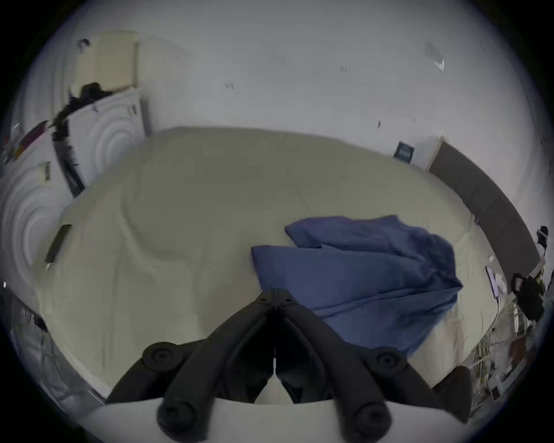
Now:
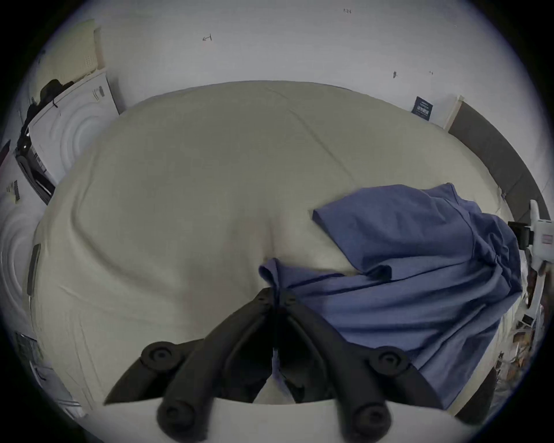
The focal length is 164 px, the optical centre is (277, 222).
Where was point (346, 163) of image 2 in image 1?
[313, 203]
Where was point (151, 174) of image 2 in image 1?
[197, 198]
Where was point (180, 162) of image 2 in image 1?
[217, 194]
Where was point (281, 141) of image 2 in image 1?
[277, 188]
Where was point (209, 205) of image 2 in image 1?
[237, 220]
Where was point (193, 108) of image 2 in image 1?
[217, 152]
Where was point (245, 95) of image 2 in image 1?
[255, 145]
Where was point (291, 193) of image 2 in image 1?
[279, 218]
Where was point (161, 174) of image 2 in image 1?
[205, 199]
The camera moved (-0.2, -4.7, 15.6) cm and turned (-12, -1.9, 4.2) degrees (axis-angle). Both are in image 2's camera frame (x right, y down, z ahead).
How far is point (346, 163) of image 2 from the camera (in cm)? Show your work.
Same point in image 1: (313, 203)
Lens distortion: too large to triangulate
Estimated depth ≈ 20.2 cm
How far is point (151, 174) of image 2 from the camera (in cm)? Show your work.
Same point in image 1: (197, 198)
Lens distortion: too large to triangulate
Estimated depth ≈ 18.0 cm
